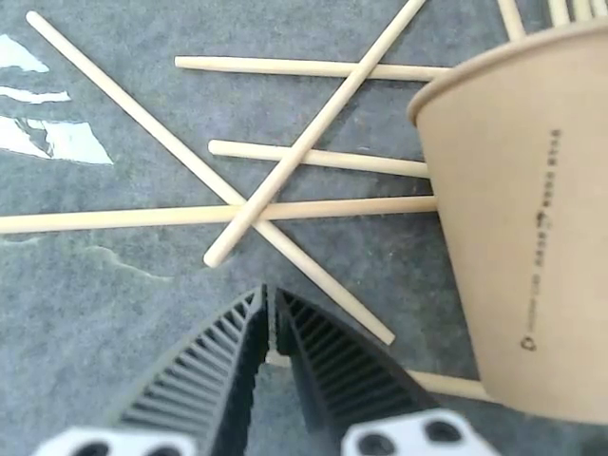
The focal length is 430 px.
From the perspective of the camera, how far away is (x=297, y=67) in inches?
6.78

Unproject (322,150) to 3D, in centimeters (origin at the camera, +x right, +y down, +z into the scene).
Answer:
(0.8, -3.1, 16.8)

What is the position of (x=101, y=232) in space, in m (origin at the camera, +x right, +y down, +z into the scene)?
(-0.075, 0.001, 0.159)

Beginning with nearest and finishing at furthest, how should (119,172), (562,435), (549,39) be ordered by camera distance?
(549,39)
(562,435)
(119,172)

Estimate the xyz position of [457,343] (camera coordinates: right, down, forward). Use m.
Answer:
(0.053, 0.039, 0.148)

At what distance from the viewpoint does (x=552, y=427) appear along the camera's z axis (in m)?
0.14

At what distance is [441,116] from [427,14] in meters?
0.10

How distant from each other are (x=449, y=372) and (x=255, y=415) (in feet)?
0.22

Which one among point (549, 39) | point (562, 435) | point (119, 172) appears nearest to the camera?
point (549, 39)

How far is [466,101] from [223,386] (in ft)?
0.27

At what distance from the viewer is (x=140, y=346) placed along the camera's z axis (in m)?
0.15

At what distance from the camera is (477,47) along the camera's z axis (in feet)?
0.59

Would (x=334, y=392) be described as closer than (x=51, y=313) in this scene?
Yes

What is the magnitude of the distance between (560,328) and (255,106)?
0.13 metres

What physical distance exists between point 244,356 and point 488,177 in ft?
0.23

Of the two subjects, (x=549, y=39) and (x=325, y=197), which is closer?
(x=549, y=39)

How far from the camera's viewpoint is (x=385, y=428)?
7.0 centimetres

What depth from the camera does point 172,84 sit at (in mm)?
176

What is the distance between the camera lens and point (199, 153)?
168 millimetres

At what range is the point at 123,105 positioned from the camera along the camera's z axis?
0.17 meters

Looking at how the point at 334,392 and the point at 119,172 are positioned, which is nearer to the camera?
the point at 334,392

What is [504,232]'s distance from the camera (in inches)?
3.89

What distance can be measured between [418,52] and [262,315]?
12.9cm
